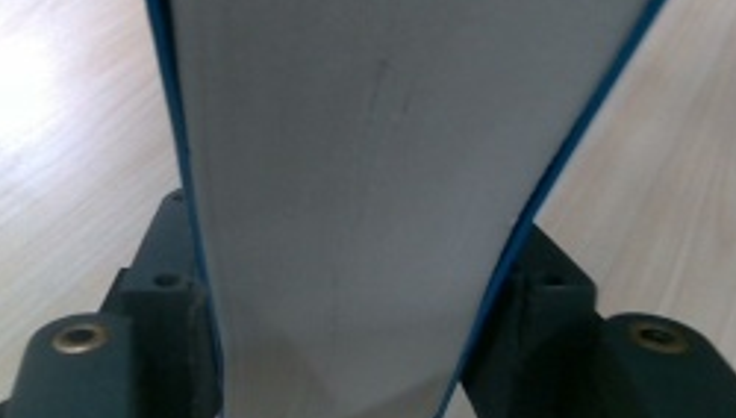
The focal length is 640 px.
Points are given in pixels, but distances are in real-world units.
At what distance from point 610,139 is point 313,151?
0.319 metres

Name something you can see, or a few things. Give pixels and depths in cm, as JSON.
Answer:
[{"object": "page block", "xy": [354, 133], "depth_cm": 5.9}]

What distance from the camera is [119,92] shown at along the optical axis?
35.9 centimetres

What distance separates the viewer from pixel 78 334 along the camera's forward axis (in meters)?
0.067

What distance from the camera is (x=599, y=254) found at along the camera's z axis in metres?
0.300

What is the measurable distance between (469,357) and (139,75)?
0.333 m

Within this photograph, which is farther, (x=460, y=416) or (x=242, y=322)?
(x=460, y=416)

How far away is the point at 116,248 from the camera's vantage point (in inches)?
11.14

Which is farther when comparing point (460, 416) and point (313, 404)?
point (460, 416)

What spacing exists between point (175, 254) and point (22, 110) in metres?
0.321

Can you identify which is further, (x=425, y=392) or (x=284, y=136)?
(x=425, y=392)

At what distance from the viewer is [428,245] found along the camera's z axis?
0.233ft

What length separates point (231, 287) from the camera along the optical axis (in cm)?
7.2

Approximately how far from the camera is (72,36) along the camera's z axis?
394 millimetres

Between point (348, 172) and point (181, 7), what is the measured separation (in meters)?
0.023

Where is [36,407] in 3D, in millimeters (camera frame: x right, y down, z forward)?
(-31, 19, 56)

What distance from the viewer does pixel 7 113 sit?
341mm

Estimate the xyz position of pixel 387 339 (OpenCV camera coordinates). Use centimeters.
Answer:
(0.2, 1.6, 8.1)
